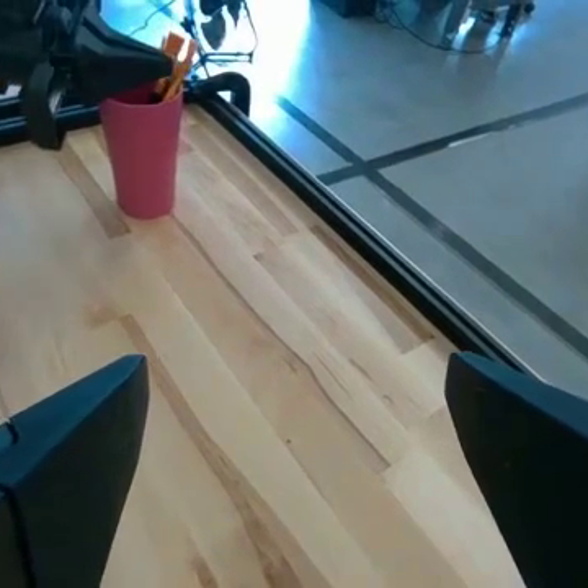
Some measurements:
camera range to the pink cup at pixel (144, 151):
47.7cm
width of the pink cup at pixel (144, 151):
6.2cm
